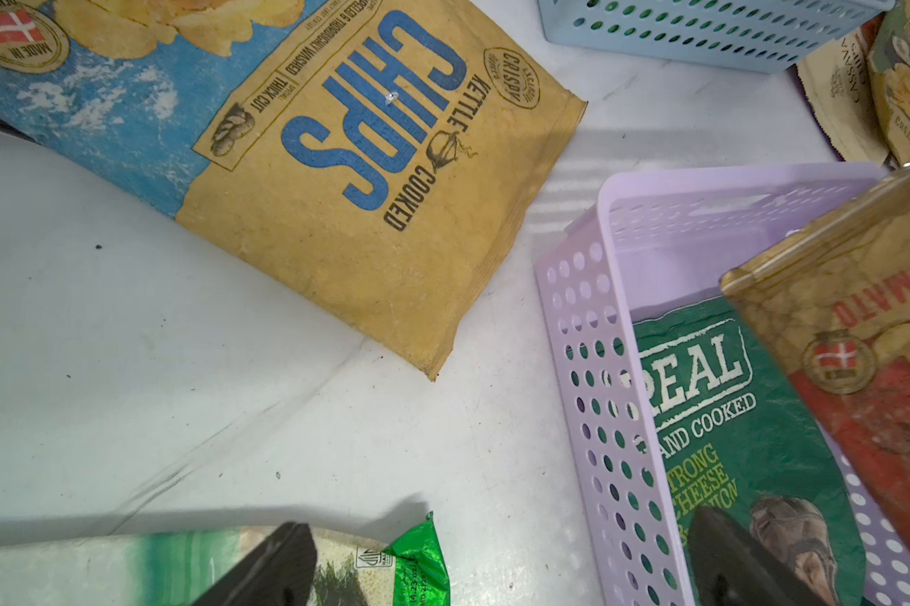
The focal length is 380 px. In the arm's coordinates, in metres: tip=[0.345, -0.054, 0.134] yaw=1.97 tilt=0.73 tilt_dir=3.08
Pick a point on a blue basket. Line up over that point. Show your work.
Blue basket: at (733, 25)
Spot straight below the gripper: (397, 459)
Gap right in the image ~ 0.225 m
Gap up in the image ~ 0.285 m
Image right, in the arm's axes = (cos(yaw), sin(yaw)) = (cos(1.97), sin(1.97)) = (-0.389, 0.921)
Image up, in the arm's axes = (-sin(yaw), cos(yaw)) = (-0.921, -0.389)
Move = gap right * image right + gap up * image up = 0.225 * (-0.389, 0.921) + 0.285 * (-0.921, -0.389) = (-0.350, 0.096) m
Target = tip + move = (0.345, -0.054) + (-0.350, 0.096) = (-0.005, 0.042) m
Length of the move = sqrt((-0.350)**2 + 0.096**2) = 0.363 m
Lined up before moving (within 0.02 m)? 0.363 >= 0.02, so no
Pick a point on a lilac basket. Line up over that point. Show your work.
Lilac basket: at (642, 266)
Spot straight below the gripper: (397, 459)
Gap right in the image ~ 0.167 m
Gap up in the image ~ 0.116 m
Image right, in the arm's axes = (cos(yaw), sin(yaw)) = (cos(1.97), sin(1.97)) = (-0.389, 0.921)
Image up, in the arm's axes = (-sin(yaw), cos(yaw)) = (-0.921, -0.389)
Move = gap right * image right + gap up * image up = 0.167 * (-0.389, 0.921) + 0.116 * (-0.921, -0.389) = (-0.172, 0.109) m
Target = tip + move = (0.345, -0.054) + (-0.172, 0.109) = (0.173, 0.055) m
Length of the move = sqrt((-0.172)**2 + 0.109**2) = 0.204 m
Lined up before moving (within 0.02 m)? 0.204 >= 0.02, so no
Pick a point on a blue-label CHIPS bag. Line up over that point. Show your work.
Blue-label CHIPS bag: at (339, 125)
Spot straight below the gripper: (397, 459)
Gap right in the image ~ -0.040 m
Gap up in the image ~ 0.158 m
Image right, in the arm's axes = (cos(yaw), sin(yaw)) = (cos(1.97), sin(1.97)) = (-0.389, 0.921)
Image up, in the arm's axes = (-sin(yaw), cos(yaw)) = (-0.921, -0.389)
Move = gap right * image right + gap up * image up = -0.040 * (-0.389, 0.921) + 0.158 * (-0.921, -0.389) = (-0.130, -0.098) m
Target = tip + move = (0.345, -0.054) + (-0.130, -0.098) = (0.215, -0.152) m
Length of the move = sqrt((-0.130)**2 + (-0.098)**2) = 0.163 m
Lined up before moving (within 0.02 m)? 0.163 >= 0.02, so no
